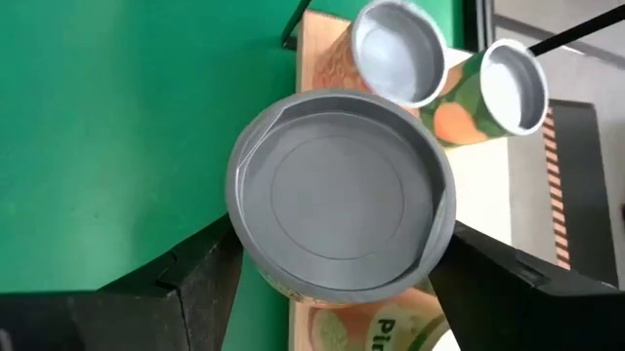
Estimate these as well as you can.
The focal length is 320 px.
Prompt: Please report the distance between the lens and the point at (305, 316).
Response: about 198 millimeters

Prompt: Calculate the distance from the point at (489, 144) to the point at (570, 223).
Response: about 1852 millimeters

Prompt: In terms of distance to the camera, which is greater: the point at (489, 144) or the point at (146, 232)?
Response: the point at (489, 144)

